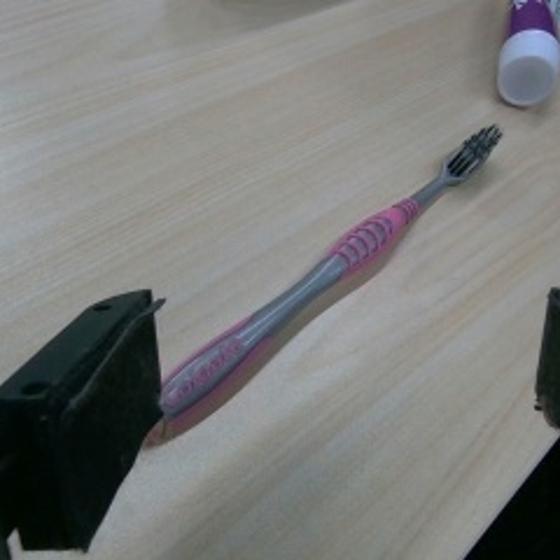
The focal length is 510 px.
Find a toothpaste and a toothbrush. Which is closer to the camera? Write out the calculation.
Toothpaste: pixel (530, 47), depth ≈ 24.0 cm
Toothbrush: pixel (199, 383), depth ≈ 14.7 cm
Comparison: 14.7 < 24.0
Closer: toothbrush
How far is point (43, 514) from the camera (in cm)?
6.6
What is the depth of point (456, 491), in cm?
13.9
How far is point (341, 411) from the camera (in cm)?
14.9
